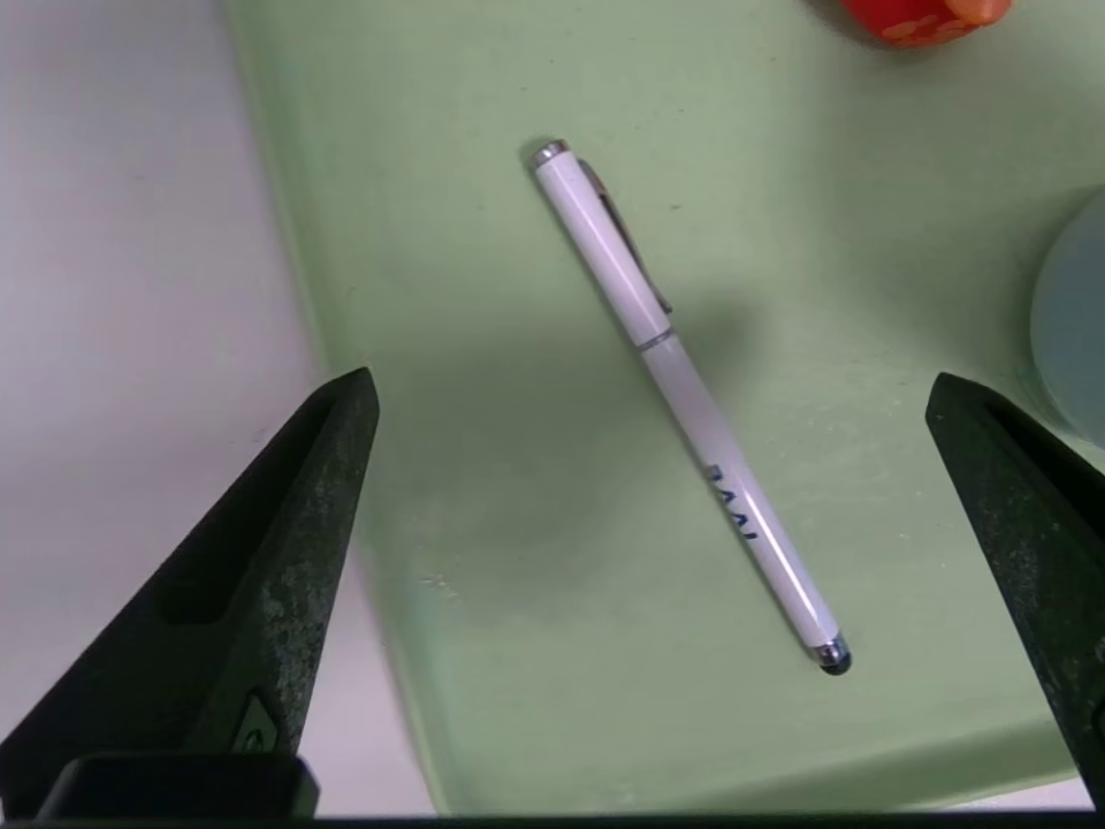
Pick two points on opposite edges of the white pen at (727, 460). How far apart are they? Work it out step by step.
Real span ≈ 13.9 cm
Edges: (548, 143), (845, 669)
Apparent span = sqrt((845 - 548)^2 + (669 - 143)^2) = 604 px
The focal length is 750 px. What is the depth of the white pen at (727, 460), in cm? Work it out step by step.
Depth = focal length * real span / apparent span = 750 * 13.9 / 604 = 17.3 cm
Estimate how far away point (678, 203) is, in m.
0.166
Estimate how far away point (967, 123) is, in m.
0.166
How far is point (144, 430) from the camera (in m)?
0.172
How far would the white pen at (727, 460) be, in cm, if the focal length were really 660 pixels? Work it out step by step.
Depth = focal length * real span / apparent span = 660 * 13.9 / 604 = 15.2 cm
